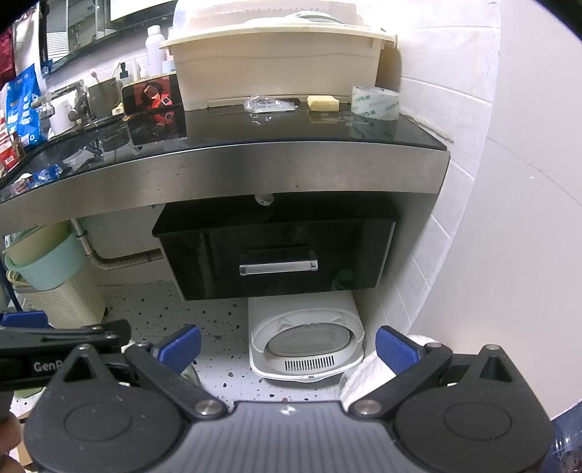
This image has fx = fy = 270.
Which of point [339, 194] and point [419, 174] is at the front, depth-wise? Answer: Should be point [419, 174].
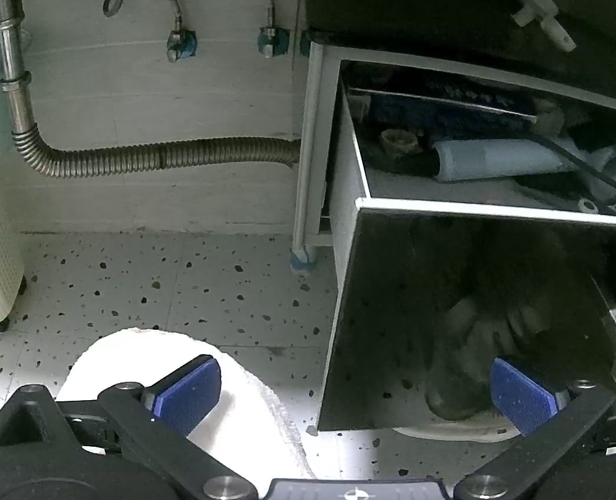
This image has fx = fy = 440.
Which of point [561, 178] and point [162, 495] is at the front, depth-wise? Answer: Should be point [162, 495].
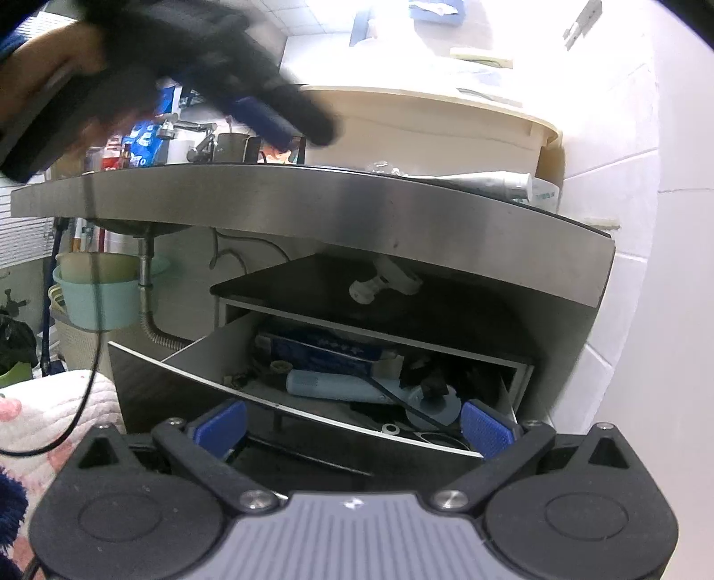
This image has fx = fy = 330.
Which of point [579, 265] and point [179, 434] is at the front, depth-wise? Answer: Should be point [179, 434].
